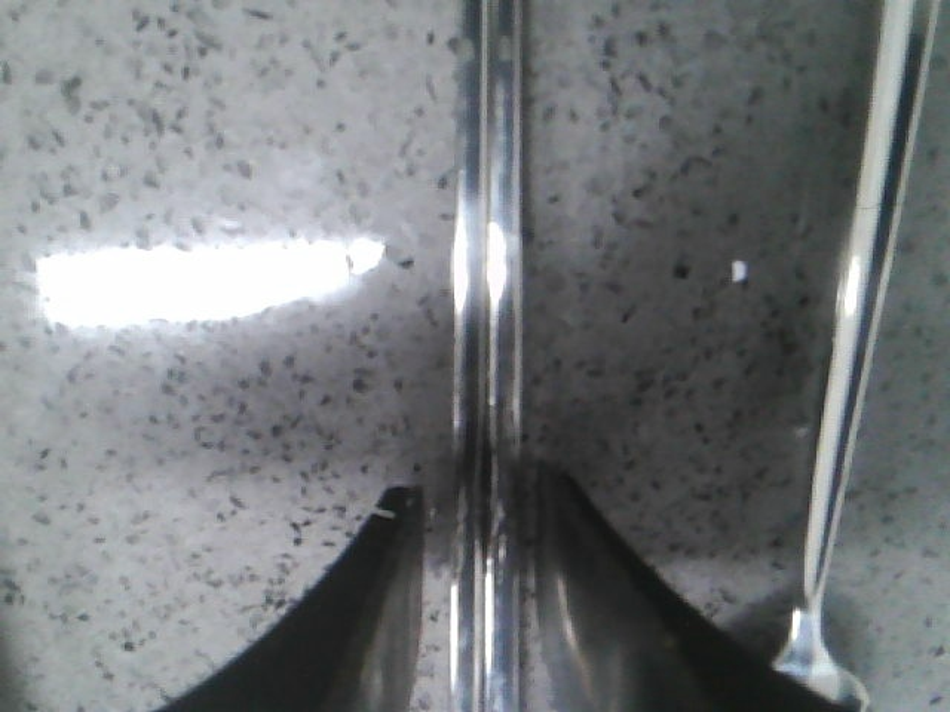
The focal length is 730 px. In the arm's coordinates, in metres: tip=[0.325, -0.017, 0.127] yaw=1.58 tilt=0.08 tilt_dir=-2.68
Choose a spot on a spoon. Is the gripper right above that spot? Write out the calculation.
Spoon: pixel (869, 241)
Spot straight below the gripper: (490, 499)
Offset right in the image ≈ 0.060 m
Offset up in the image ≈ 0.044 m
Image right, in the arm's axes = (cos(yaw), sin(yaw)) = (cos(1.58), sin(1.58)) = (-0.009, 1.000)
Image up, in the arm's axes = (-sin(yaw), cos(yaw)) = (-1.000, -0.009)
Move = offset right × image right + offset up × image up = 0.060 × (-0.009, 1.000) + 0.044 × (-1.000, -0.009) = (-0.045, 0.060) m
New position = tip + move = (0.325, -0.017) + (-0.045, 0.060) = (0.280, 0.043) m
Distance to move = √((-0.045)² + 0.060²) = 0.075 m
Lined up (within 0.02 m)? 0.075 ≥ 0.02, so no
